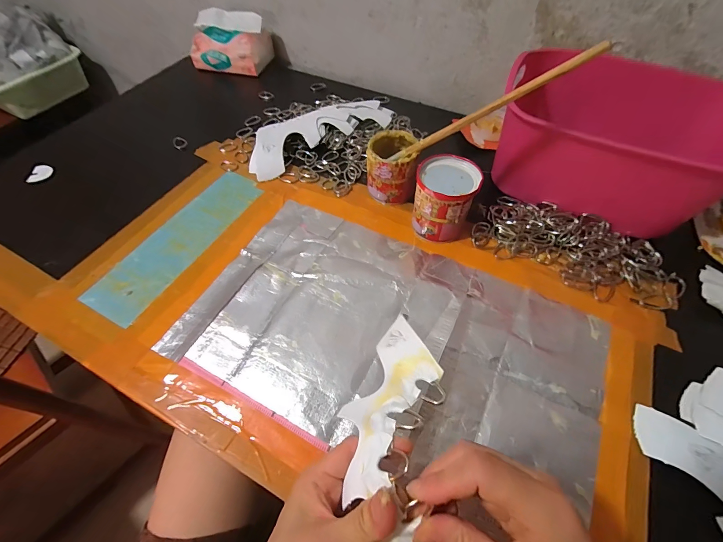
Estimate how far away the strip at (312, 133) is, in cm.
50.5
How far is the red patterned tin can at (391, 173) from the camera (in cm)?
42.4
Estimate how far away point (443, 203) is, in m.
0.35
